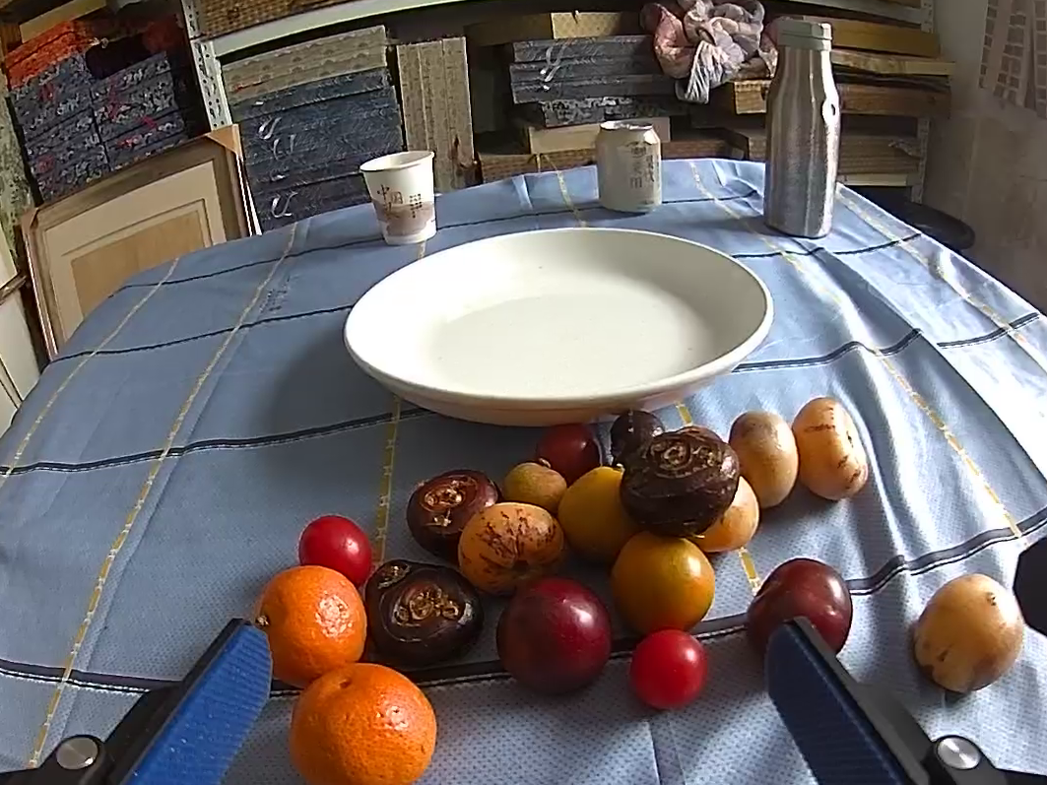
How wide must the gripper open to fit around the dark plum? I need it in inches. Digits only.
1.5

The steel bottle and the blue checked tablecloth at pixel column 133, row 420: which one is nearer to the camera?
blue checked tablecloth

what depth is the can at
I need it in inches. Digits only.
21.2

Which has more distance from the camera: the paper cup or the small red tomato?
paper cup

